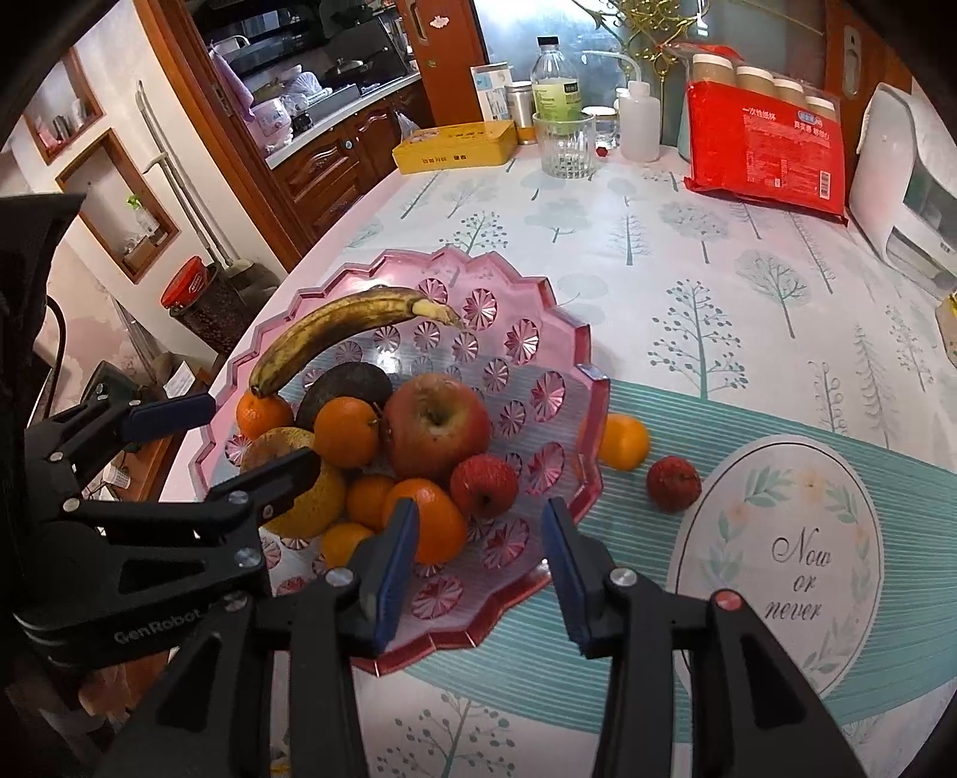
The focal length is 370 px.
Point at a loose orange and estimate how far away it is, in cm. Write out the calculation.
Pixel: (622, 443)
Endpoints: (619, 470), (632, 416)
Span in the image = √((632 - 619)² + (470 - 416)²) = 56 px
True span ≈ 3.2 cm
Depth = focal length × true span / span in the image = 370 × 3.2 / 56 = 21.1 cm
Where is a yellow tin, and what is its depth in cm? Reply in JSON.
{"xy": [454, 146], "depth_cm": 44.4}
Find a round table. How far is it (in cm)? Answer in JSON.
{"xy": [747, 287], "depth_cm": 26.7}
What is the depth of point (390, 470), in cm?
20.7
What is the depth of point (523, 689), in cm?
16.5
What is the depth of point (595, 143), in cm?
36.5
